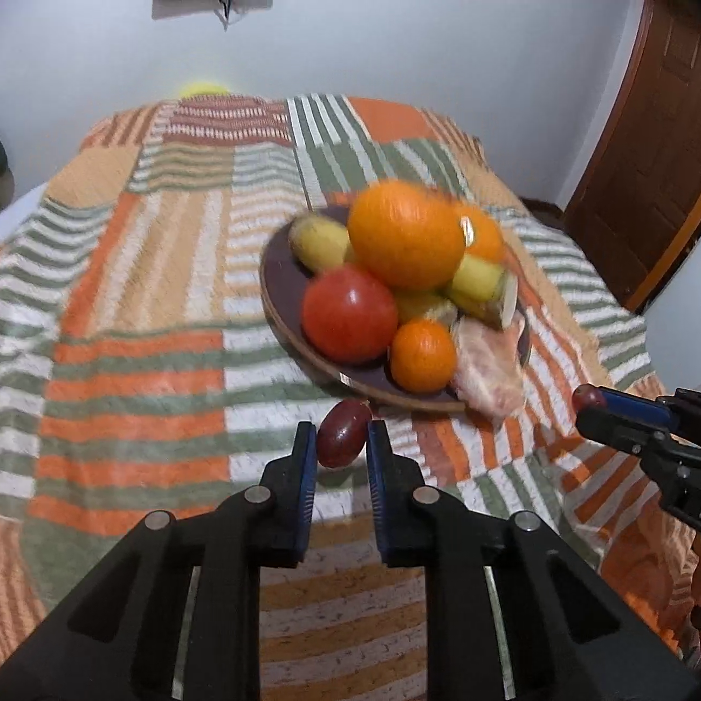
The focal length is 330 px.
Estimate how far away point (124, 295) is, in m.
0.18
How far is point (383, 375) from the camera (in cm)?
17.1
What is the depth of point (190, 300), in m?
0.19
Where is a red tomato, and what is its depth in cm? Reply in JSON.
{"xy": [347, 310], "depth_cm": 15.1}
